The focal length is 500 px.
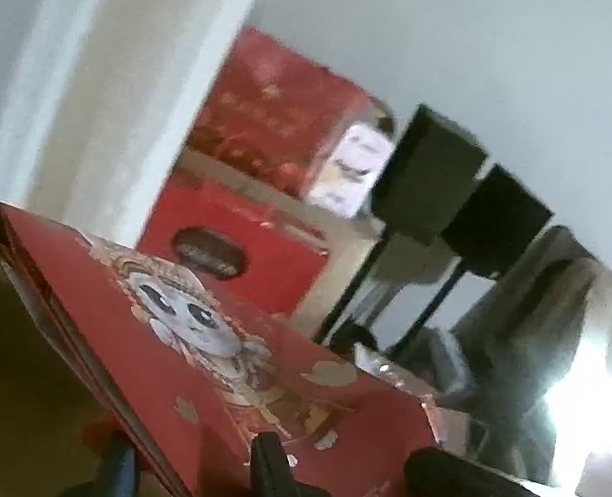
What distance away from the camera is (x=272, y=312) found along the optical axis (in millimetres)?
761

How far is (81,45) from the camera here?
0.286m

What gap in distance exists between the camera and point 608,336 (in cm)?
106.2

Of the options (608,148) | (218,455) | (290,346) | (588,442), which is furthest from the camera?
(608,148)

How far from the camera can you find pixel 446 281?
128.5 cm

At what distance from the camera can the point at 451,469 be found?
171mm

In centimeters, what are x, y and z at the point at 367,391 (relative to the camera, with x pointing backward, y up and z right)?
(-21.2, -6.1, 2.8)

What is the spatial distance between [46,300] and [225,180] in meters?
0.626

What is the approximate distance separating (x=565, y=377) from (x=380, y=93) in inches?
27.33

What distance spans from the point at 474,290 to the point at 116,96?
1168 millimetres

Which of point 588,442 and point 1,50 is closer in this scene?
point 1,50

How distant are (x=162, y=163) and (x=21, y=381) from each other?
0.196m

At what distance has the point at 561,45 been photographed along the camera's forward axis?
1056mm

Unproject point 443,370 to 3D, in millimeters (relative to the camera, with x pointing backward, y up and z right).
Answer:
(-1158, -279, 338)

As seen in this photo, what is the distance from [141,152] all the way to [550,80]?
109.1 cm

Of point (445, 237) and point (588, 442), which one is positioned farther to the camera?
point (445, 237)

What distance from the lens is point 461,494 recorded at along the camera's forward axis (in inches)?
6.47

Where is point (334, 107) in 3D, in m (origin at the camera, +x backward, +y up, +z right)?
(-0.726, 0.208, 0.047)

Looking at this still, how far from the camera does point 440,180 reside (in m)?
0.883

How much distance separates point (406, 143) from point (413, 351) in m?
0.616

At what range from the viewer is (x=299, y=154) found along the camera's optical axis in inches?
29.32

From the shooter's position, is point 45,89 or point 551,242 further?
point 551,242

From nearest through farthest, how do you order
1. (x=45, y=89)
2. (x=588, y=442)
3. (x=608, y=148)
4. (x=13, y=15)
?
(x=13, y=15), (x=45, y=89), (x=588, y=442), (x=608, y=148)
